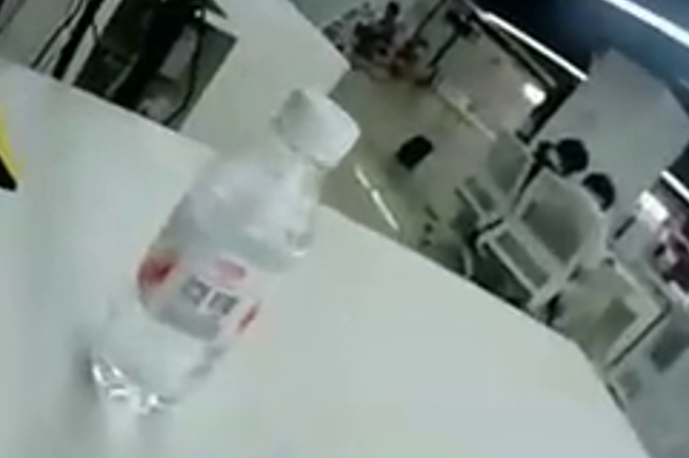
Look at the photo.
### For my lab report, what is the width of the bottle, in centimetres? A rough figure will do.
around 5 centimetres

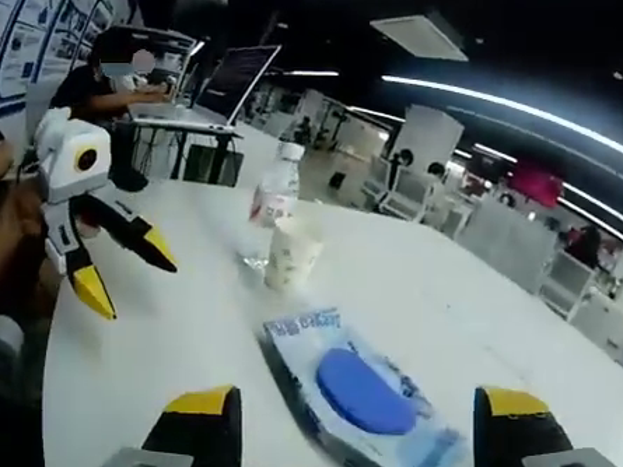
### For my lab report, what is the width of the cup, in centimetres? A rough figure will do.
around 6 centimetres

